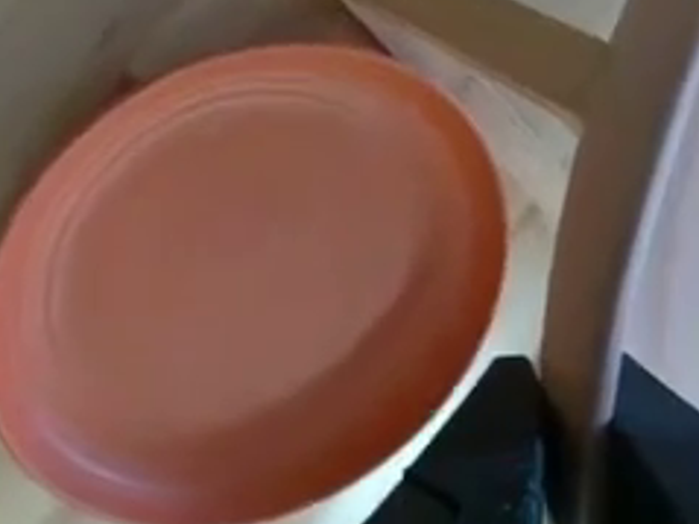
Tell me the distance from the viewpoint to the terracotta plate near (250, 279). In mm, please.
Approximately 357 mm

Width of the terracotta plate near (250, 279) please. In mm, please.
Approximately 193 mm

